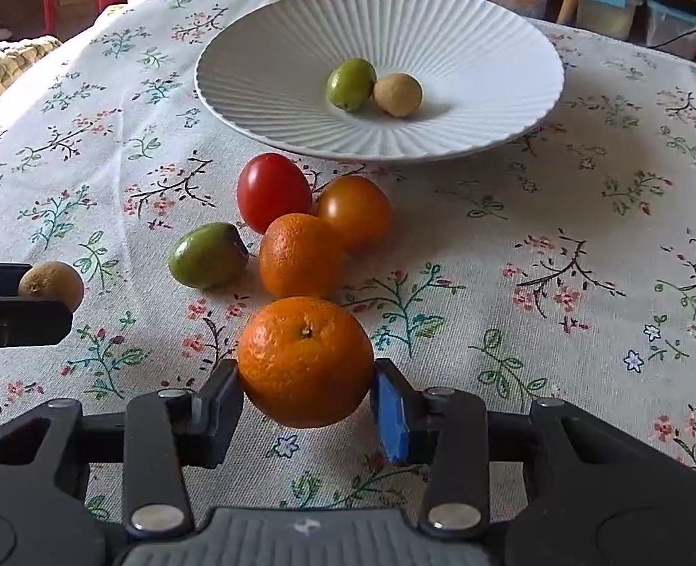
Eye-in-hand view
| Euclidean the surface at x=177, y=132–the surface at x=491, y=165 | 18.1 cm |
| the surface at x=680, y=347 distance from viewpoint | 17.7 cm |
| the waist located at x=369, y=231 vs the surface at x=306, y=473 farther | waist not found |
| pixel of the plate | x=478, y=18 |
